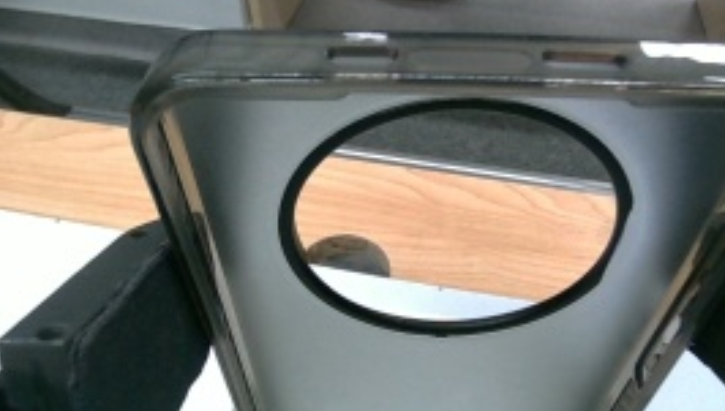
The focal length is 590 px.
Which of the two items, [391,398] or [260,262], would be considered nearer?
[260,262]

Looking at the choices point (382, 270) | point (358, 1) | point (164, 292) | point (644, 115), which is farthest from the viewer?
point (358, 1)

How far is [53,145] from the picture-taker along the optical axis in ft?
1.273

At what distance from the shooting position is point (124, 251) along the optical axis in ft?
0.270

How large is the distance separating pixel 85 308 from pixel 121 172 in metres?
0.318

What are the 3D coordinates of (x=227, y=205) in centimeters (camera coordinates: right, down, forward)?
(-1.6, 0.0, 7.2)

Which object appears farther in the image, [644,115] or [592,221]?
[592,221]

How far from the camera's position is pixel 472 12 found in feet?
5.478

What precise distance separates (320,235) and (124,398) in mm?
247

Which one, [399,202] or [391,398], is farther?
[399,202]

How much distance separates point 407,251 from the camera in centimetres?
30.8

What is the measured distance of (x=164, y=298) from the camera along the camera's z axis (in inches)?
3.21

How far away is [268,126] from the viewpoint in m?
0.064

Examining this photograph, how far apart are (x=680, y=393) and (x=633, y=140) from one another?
0.738ft

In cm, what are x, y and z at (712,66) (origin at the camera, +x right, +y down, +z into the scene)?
(3.6, -1.4, 5.9)

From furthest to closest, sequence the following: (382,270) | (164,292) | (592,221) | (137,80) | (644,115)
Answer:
(137,80) > (592,221) > (382,270) > (164,292) > (644,115)

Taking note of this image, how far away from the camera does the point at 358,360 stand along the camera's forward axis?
92 mm

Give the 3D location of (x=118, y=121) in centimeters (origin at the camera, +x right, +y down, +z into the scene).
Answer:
(-55.8, -19.4, 139.5)

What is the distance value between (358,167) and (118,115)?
3.913ft

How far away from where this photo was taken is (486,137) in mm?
1391

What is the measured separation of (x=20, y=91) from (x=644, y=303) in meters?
1.538

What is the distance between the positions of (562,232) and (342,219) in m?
0.121

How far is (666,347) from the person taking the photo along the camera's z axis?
0.085 m
